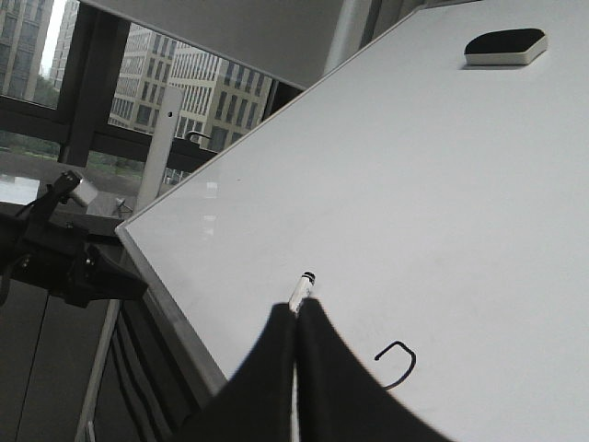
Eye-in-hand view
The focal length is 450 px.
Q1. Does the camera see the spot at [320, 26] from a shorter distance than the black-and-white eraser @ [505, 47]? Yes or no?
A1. no

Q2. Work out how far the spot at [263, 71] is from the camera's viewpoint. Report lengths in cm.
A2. 176

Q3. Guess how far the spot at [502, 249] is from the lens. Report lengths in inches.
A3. 16

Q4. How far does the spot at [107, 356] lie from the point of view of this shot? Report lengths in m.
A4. 0.93

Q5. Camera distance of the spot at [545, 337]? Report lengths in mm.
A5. 335

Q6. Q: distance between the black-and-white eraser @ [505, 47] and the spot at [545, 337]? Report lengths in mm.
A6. 484

